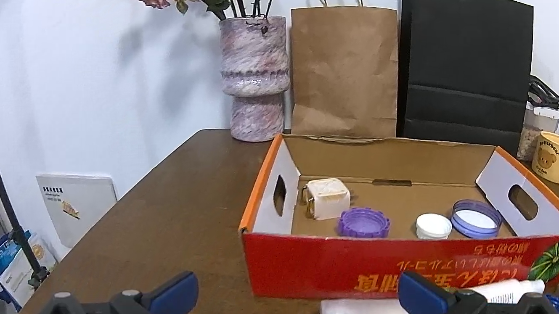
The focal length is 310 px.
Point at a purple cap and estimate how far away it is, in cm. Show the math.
Position in the image: (356, 222)
Opposite edges: (338, 221), (390, 224)
Size in the image = √((390 - 338)² + (224 - 221)²) = 52 px
True size ≈ 5.5 cm
Distance = focal length · true size / size in the image = 310 · 5.5 / 52 = 32.8 cm
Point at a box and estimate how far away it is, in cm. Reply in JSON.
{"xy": [295, 254], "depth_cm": 23.1}
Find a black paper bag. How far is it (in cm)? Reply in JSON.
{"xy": [465, 43], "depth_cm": 45.7}
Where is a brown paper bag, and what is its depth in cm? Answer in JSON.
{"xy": [344, 49], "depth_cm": 54.5}
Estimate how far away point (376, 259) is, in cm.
22.9
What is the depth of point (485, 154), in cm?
41.0
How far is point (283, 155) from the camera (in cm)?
40.1
